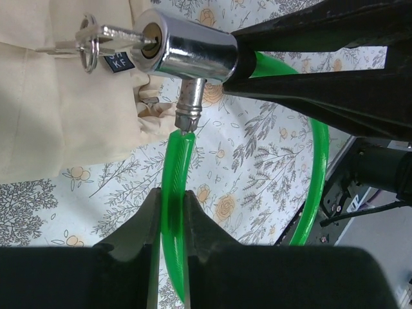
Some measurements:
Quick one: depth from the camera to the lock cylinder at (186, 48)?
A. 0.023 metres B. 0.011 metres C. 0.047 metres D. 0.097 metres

D

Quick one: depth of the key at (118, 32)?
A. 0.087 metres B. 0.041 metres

A

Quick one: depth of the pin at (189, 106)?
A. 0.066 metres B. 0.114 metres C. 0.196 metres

B

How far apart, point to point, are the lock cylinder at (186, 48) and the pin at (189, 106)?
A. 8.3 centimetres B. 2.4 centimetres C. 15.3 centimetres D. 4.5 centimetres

B

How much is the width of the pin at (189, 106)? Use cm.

1.1 centimetres

